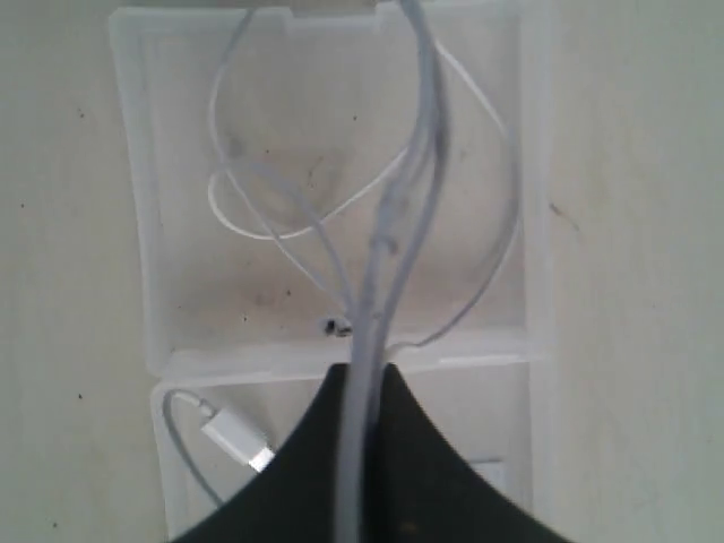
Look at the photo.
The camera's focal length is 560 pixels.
1. In this picture, how far from the camera is the spot at (690, 398)?
A) 94 mm
B) 175 mm
B
2. the depth at the spot at (143, 404)?
A) 163 mm
B) 76 mm
A
3. camera to the spot at (144, 428) distance pls
A) 164 mm
B) 84 mm
A
4. how far away is the spot at (715, 29) from the camera in this shot
A) 539 mm
B) 167 mm
C) 300 mm
B
